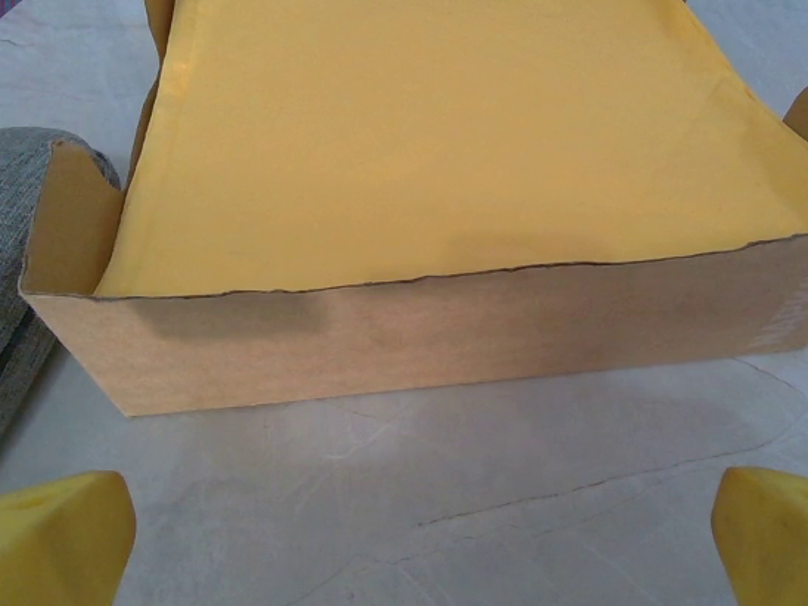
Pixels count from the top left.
Operator: Are you pointing at the cardboard carrier at 174,354 closely enough that the miss is under 3 centimetres?
Options: No | Yes
Robot: No
Operator: After a 2 centimetres push forward along its pointing axis, is the end effector still shy of the cardboard carrier at 174,354?
Options: No | Yes
Robot: Yes
